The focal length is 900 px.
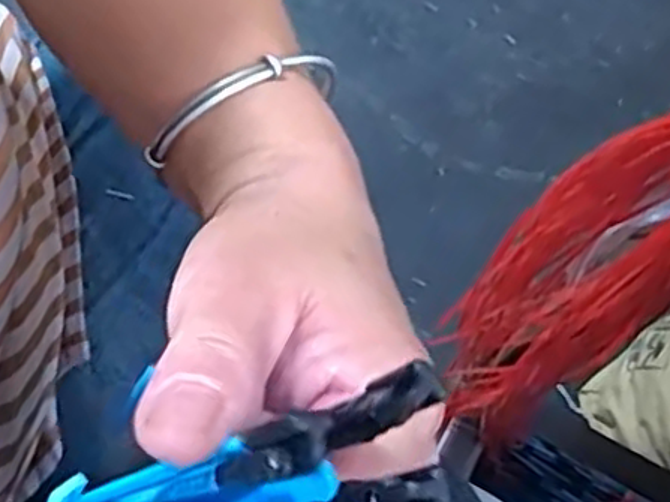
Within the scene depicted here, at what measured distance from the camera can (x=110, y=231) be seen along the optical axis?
366 millimetres

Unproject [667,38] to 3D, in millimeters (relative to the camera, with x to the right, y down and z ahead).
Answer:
(445, -286, 1287)

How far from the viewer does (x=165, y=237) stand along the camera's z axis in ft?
1.215

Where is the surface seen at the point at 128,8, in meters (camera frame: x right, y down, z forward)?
(-0.059, -0.069, 0.254)

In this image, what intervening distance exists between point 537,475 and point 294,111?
31.17 inches

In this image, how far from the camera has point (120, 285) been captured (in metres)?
0.361

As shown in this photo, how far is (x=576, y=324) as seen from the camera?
555 millimetres

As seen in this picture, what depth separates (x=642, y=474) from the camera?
87.2cm

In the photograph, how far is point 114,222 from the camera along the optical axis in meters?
0.367

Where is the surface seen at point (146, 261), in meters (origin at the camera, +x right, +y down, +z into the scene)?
(-0.079, 0.004, 0.366)

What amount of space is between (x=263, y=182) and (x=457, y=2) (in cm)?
112.9

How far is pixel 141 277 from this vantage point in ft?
1.195

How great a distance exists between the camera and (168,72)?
0.251 m

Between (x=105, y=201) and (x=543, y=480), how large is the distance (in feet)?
2.328

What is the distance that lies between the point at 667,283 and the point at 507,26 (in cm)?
86.9

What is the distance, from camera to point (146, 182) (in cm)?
37.7

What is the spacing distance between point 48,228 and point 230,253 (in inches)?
6.75

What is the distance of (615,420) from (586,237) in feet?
1.688
